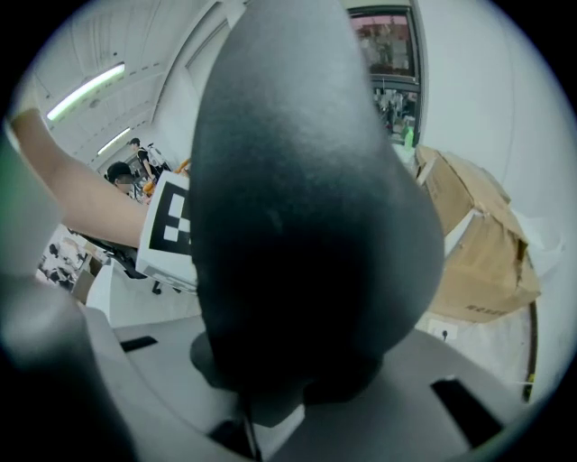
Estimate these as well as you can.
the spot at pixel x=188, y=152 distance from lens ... 2.81 m
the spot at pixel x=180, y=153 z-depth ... 3.01 m
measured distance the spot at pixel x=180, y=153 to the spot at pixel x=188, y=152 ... 0.56 m
